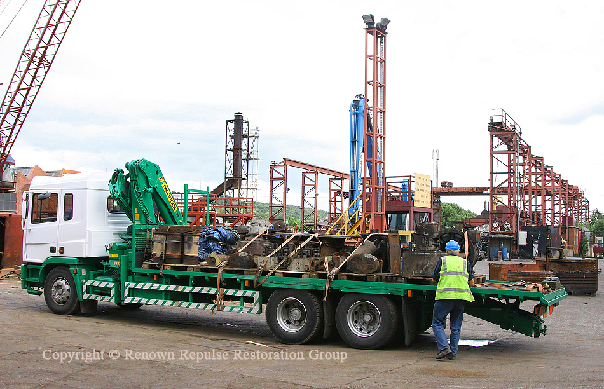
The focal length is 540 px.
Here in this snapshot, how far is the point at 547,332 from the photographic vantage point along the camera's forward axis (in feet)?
35.1

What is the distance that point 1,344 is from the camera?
8.68 m

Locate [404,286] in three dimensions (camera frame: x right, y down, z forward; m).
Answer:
(1.59, 1.43, 8.44)

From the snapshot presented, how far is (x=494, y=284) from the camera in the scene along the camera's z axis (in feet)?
29.5

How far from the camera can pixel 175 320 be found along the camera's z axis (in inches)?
483

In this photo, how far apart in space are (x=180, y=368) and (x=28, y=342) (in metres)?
3.29

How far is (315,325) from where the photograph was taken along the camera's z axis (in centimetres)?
903

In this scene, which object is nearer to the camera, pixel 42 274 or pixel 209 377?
pixel 209 377

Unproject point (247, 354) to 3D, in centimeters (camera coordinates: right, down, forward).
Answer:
(-85, 248, 839)

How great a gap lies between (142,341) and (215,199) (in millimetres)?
16539

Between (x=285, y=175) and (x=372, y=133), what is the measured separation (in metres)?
15.1

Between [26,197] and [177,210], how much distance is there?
11.4 feet

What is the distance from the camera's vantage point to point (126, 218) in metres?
12.7

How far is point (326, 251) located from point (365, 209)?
13596 mm

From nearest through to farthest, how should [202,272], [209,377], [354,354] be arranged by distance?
[209,377], [354,354], [202,272]

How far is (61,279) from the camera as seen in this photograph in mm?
12211

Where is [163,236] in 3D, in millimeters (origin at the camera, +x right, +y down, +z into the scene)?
(-2814, 847, 11000)

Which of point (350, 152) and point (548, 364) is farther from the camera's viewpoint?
point (350, 152)

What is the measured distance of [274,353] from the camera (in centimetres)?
855

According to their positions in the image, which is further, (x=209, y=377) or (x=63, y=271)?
(x=63, y=271)

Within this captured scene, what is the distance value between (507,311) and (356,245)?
280 cm

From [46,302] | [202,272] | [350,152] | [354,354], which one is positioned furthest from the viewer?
[350,152]

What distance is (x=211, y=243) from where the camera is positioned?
11.6m
